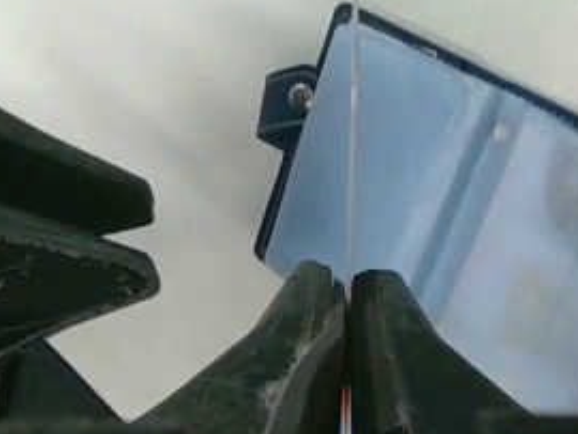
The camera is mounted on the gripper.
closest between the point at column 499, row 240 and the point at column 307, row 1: point at column 499, row 240
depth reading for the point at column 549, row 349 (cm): 23.7
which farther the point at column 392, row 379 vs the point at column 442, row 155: point at column 442, row 155
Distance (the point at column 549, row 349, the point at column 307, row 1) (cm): 15.4
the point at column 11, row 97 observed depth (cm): 46.2
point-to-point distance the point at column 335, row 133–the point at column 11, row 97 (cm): 24.2
